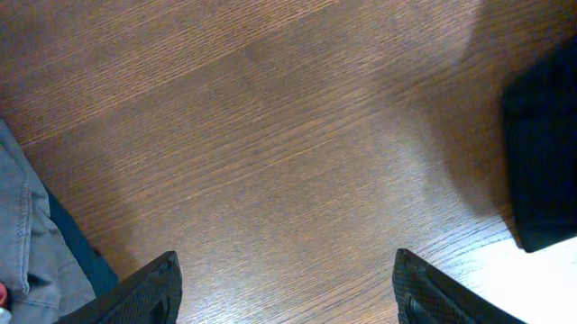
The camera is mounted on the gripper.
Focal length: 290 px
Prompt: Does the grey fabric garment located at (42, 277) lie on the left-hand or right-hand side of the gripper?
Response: Should be left.

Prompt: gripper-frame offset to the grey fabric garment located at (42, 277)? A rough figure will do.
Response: It's 175 mm left, 92 mm down and 78 mm forward.

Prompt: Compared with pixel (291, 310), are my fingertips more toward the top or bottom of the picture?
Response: The fingertips are nearer the top of the picture than pixel (291, 310).

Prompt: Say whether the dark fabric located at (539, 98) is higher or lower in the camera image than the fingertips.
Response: The dark fabric located at (539, 98) is higher in the camera image.

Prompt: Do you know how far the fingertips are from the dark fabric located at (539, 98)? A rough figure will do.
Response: 277 mm from the fingertips.

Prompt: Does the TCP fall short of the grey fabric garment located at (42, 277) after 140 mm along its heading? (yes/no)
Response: No

